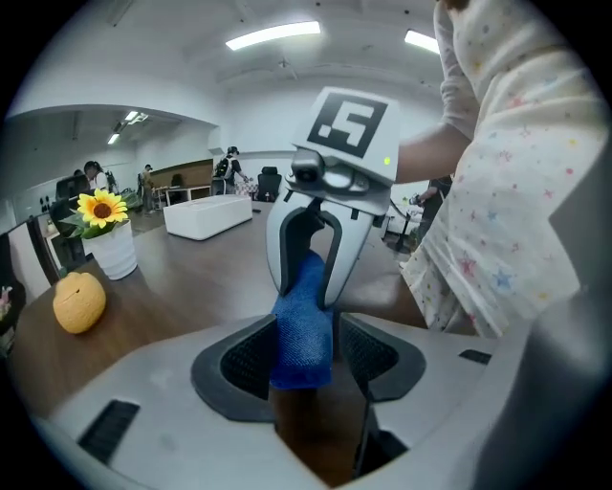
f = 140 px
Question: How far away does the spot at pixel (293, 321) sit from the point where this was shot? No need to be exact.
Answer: 0.10 meters or so.

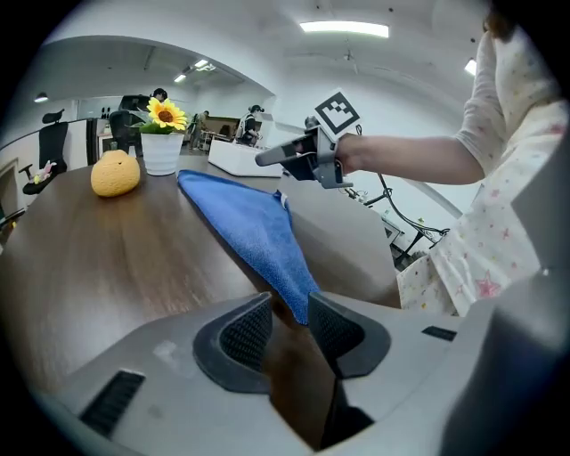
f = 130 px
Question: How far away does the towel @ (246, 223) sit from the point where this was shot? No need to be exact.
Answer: 0.19 meters or so.

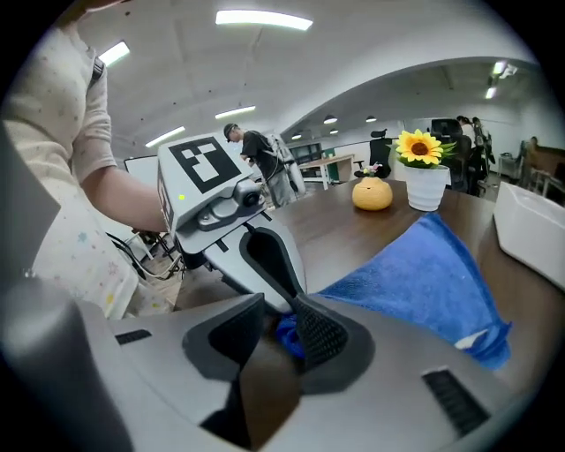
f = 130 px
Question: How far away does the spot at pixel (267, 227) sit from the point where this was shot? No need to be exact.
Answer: 0.15 meters or so.

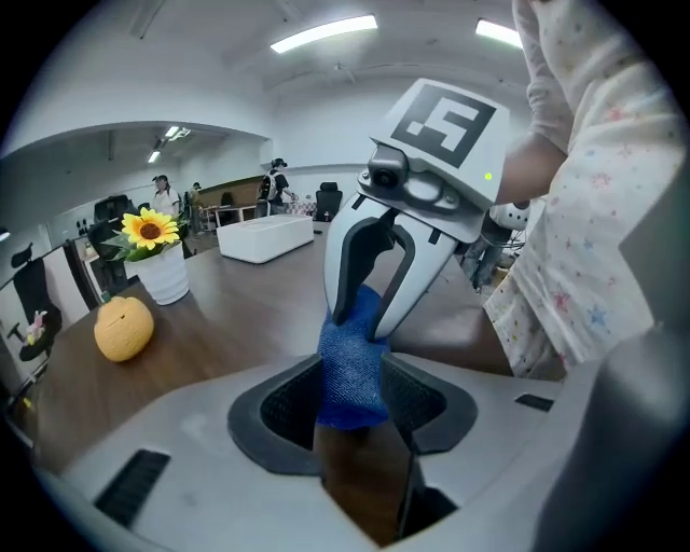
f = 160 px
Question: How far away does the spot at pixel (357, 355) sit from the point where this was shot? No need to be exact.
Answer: 0.12 meters or so.

